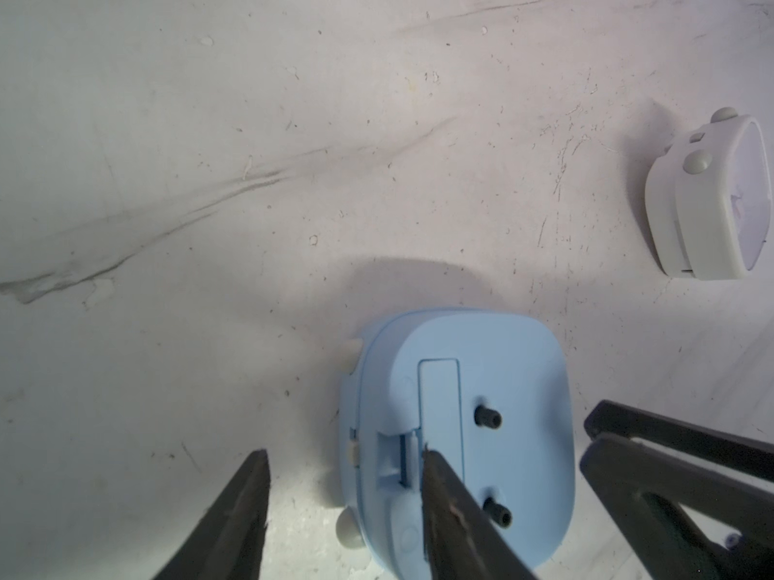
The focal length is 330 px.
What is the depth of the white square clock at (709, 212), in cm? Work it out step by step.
True size ~ 9.9 cm
Endpoints: (702, 125), (715, 280)
Size in the image = sqrt((715 - 702)**2 + (280 - 125)**2) = 156 px
Distance = focal length * true size / size in the image = 330 * 9.9 / 156 = 20.9 cm
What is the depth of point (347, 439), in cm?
12.6
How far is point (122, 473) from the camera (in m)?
0.10
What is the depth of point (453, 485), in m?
0.08
